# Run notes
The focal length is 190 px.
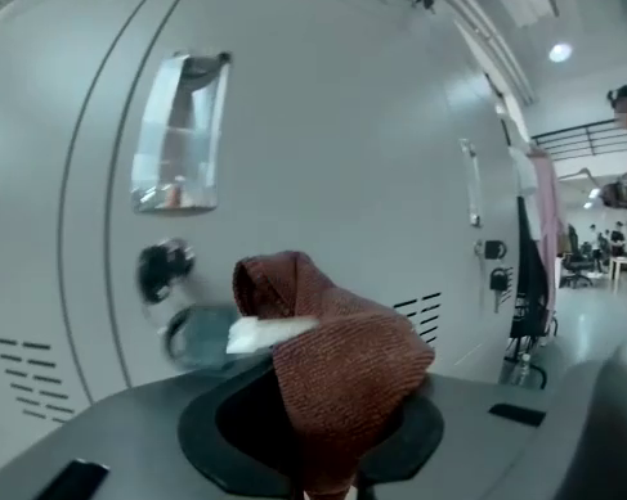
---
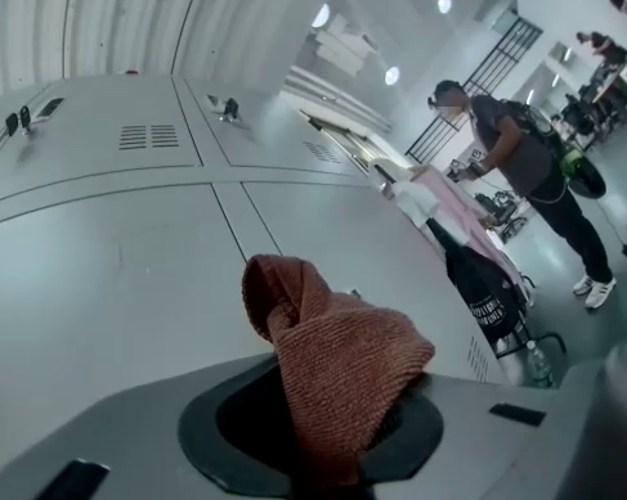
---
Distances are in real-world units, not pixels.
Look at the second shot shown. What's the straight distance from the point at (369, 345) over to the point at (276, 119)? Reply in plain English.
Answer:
My estimate is 18 inches.
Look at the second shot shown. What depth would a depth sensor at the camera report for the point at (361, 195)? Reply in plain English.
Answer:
Close to 13 inches.
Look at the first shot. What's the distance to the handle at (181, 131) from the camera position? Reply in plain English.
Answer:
That's 3 inches.
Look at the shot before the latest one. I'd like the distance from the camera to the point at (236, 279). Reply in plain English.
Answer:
It's about 4 inches away.
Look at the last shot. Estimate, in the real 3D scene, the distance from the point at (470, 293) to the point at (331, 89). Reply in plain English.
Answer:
About 144 inches, straight-line.
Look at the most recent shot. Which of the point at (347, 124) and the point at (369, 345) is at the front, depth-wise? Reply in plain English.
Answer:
Closer: the point at (369, 345)
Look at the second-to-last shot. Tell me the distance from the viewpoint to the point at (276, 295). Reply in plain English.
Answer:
I'd estimate 4 inches.
